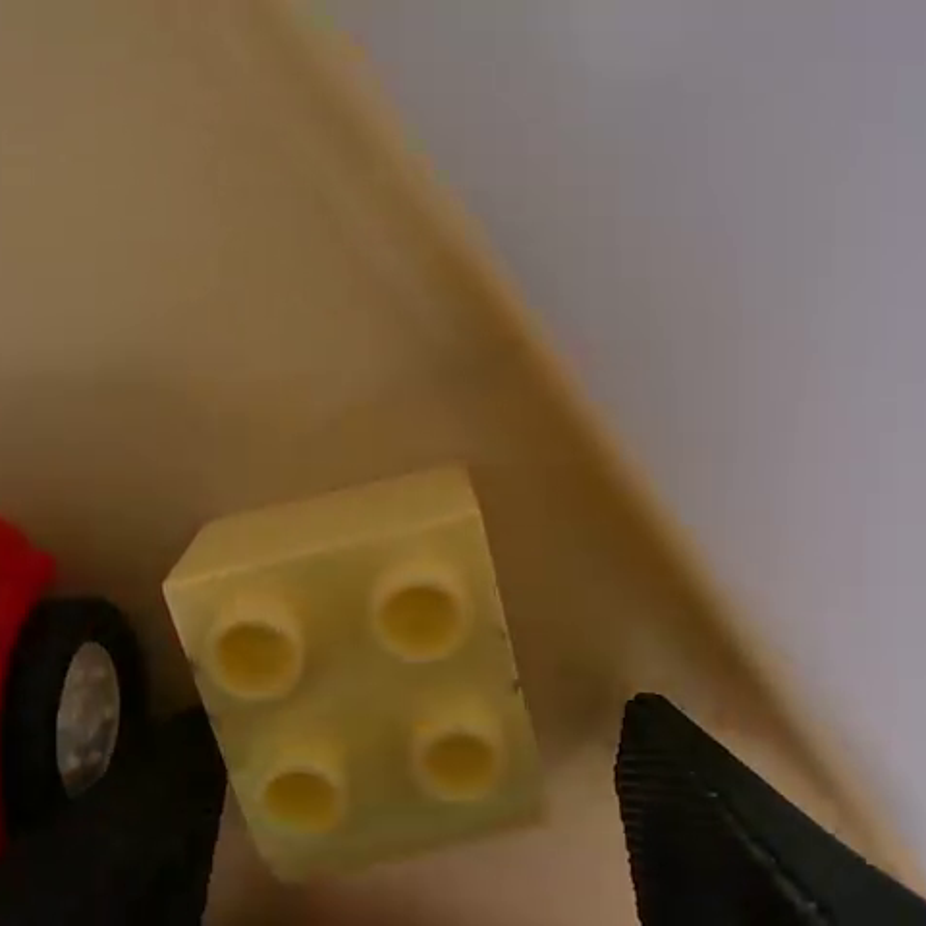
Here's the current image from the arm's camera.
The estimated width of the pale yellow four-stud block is 3.1 cm.
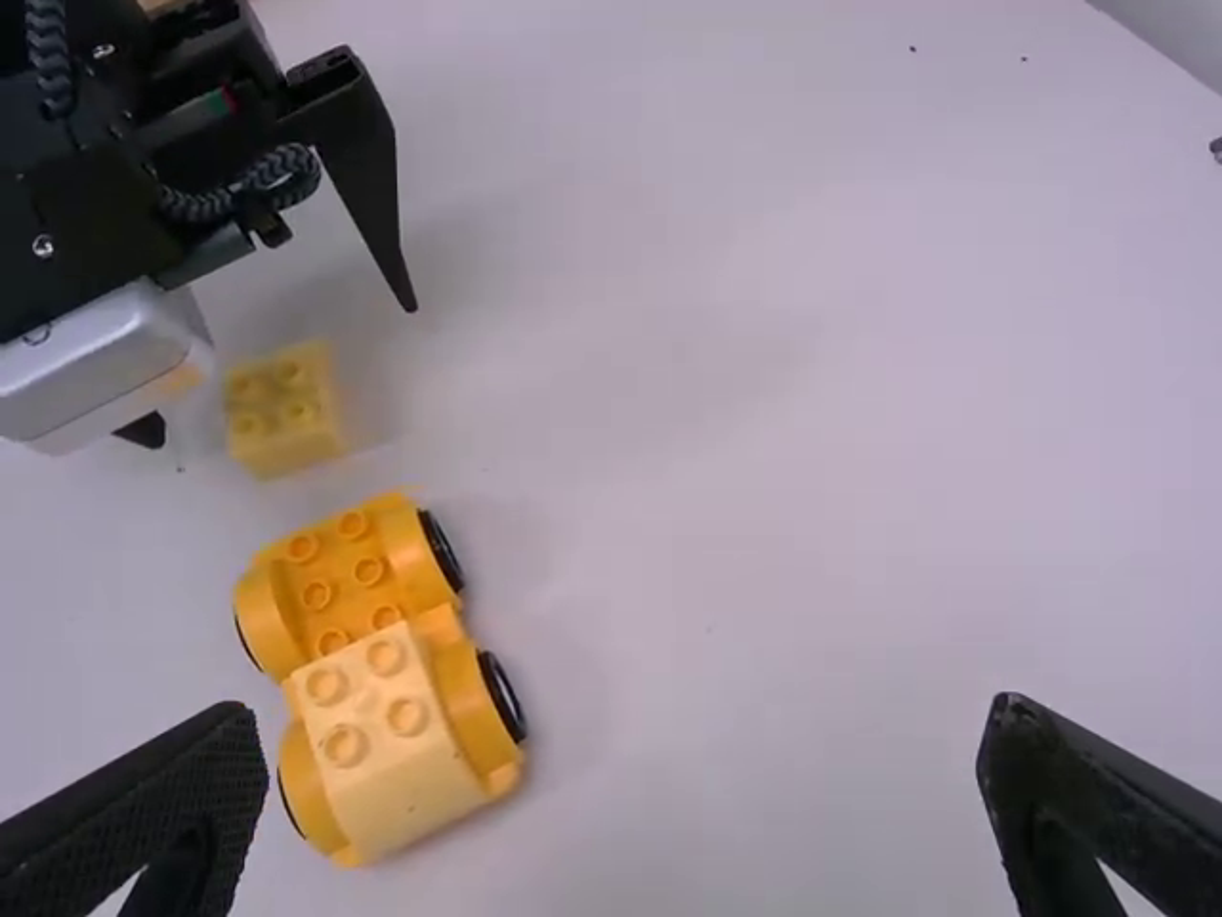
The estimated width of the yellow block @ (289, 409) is 3.6 cm.
